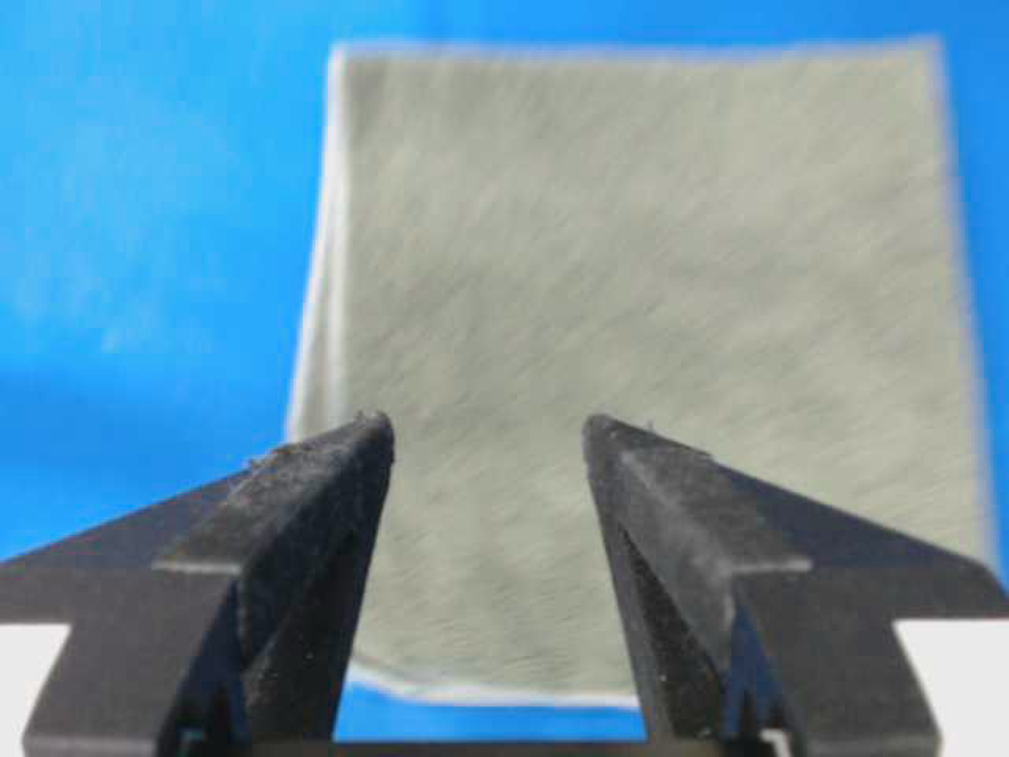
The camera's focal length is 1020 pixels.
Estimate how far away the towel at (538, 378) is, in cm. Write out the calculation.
Actual size ≈ 24.8 cm
Opposite edges: (293, 381), (974, 373)
Size in the image = sqrt((974 - 293)^2 + (381 - 373)^2) = 681 px
Distance from the camera = focal length * actual size / size in the image = 1020 * 24.8 / 681 = 37.1 cm
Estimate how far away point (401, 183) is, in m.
0.40
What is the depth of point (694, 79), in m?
0.41
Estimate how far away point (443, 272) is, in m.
0.38
